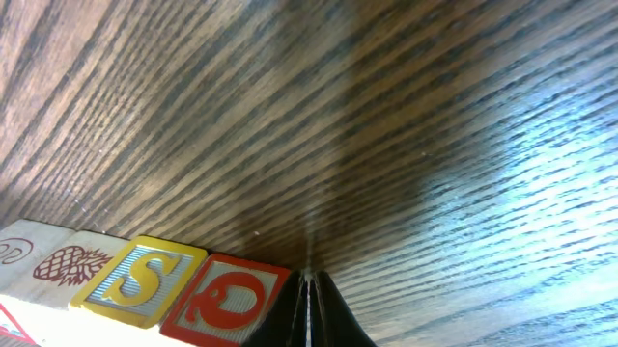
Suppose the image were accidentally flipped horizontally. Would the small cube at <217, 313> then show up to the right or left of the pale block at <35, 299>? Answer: left
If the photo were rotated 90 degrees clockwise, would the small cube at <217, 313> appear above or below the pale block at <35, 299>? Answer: below
